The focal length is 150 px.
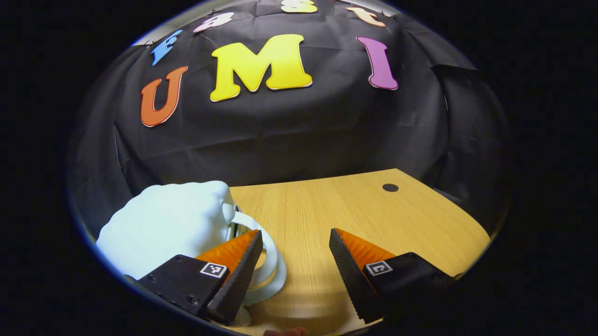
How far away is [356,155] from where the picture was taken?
1.635ft

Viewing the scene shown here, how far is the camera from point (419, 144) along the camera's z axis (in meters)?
0.472

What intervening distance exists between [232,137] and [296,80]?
29.3cm

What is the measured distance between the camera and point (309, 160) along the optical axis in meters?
0.496

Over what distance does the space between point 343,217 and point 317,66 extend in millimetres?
500

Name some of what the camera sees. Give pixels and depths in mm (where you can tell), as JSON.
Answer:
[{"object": "wooden table", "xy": [355, 210], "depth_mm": 321}, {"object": "pale blue-white suitcase", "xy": [163, 224]}]

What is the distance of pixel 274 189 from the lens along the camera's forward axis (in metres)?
0.464

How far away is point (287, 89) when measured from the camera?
39.6 centimetres

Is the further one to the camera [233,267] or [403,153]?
[403,153]

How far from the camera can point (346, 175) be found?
531 millimetres

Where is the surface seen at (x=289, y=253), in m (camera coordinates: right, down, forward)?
(-0.012, 0.161, 0.220)

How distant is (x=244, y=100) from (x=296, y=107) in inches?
6.60

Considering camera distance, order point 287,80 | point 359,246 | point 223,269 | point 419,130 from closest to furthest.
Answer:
point 223,269 < point 359,246 < point 287,80 < point 419,130

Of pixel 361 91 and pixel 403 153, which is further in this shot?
pixel 403 153

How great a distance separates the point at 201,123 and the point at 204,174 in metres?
0.217

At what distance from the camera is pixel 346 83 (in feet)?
1.279

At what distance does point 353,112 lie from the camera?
1.414 ft

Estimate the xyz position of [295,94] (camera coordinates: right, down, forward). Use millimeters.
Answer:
(-6, -265, 404)
